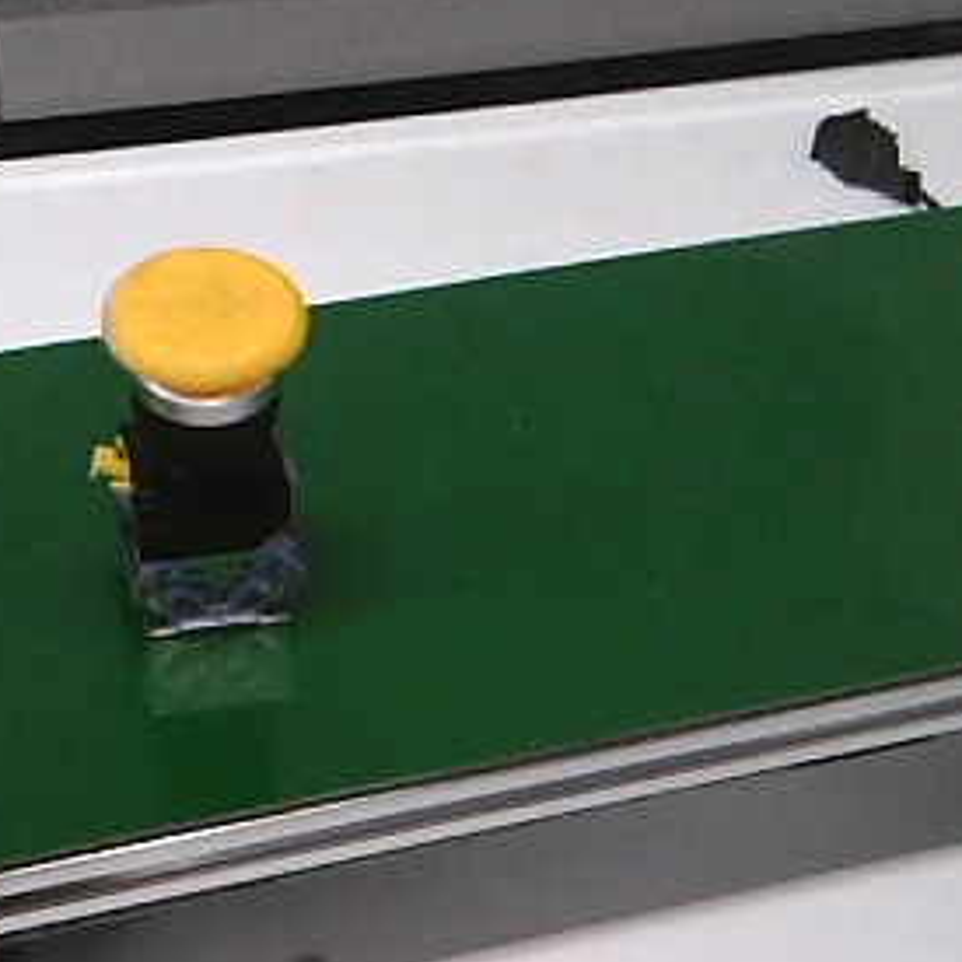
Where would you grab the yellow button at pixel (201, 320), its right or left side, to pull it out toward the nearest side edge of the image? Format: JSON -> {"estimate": "left"}
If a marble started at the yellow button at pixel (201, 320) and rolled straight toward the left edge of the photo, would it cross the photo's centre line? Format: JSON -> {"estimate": "no"}
